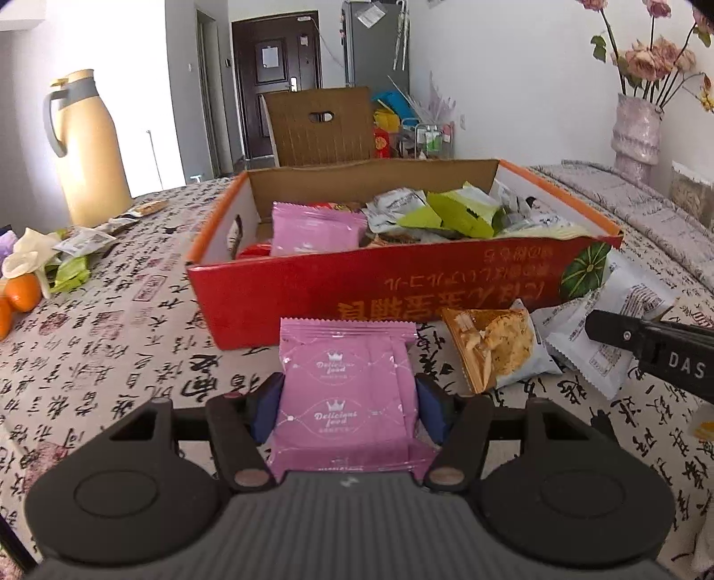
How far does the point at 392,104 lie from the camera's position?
2.336 meters

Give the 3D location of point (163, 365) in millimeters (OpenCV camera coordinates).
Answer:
(-135, 48, 210)

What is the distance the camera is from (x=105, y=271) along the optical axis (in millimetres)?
336

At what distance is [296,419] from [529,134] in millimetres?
1431

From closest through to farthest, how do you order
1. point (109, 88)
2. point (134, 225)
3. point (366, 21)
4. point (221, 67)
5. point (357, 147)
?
point (134, 225)
point (357, 147)
point (109, 88)
point (366, 21)
point (221, 67)

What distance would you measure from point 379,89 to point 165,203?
2731 millimetres

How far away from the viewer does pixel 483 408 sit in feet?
0.289

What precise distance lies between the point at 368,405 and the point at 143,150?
2969 mm

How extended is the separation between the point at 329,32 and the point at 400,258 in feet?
15.759

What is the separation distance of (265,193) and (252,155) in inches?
171.43

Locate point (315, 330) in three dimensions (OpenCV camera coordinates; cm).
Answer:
(-1.8, 1.6, 16.8)

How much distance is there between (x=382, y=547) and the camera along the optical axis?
4.1cm

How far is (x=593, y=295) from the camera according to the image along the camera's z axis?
6.68 inches

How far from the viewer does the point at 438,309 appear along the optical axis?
220mm

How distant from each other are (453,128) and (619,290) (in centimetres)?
206.5

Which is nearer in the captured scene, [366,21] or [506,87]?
[506,87]

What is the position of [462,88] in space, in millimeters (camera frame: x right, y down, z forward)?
(655, -1238, 1606)

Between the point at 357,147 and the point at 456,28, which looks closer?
the point at 357,147

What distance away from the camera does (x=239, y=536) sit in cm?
4.2

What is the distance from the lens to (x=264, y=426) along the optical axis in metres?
0.108

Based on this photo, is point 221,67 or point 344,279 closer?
point 344,279

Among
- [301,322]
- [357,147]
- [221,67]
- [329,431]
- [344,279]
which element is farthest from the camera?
[221,67]

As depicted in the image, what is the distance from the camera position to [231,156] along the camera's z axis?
11.475 ft
